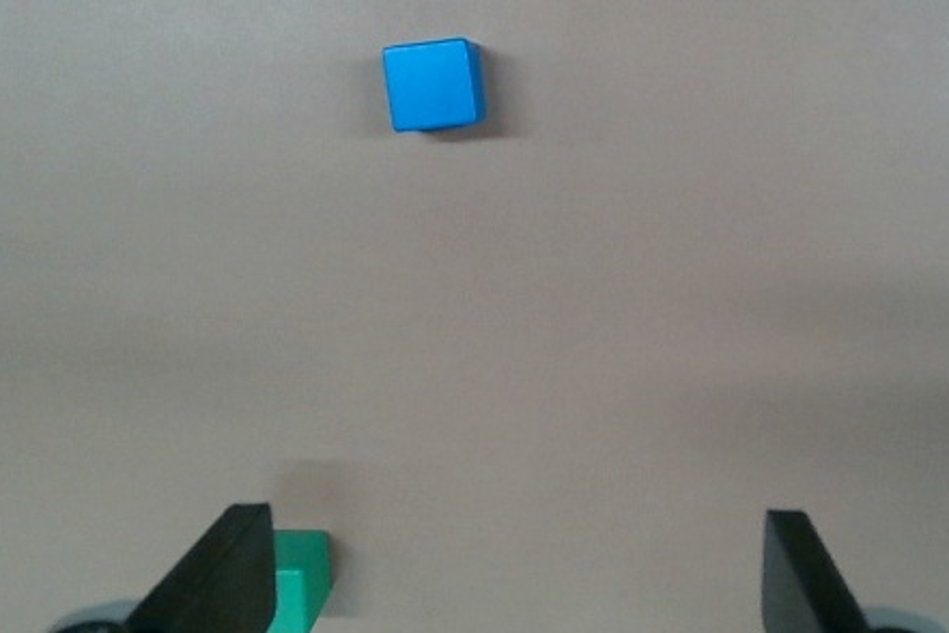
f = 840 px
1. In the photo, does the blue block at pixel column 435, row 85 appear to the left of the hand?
yep
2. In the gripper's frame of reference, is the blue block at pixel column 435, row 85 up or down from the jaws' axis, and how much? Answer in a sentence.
You need 10.4 cm up.
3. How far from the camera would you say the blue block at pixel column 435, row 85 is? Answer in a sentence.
That's 47.9 cm.
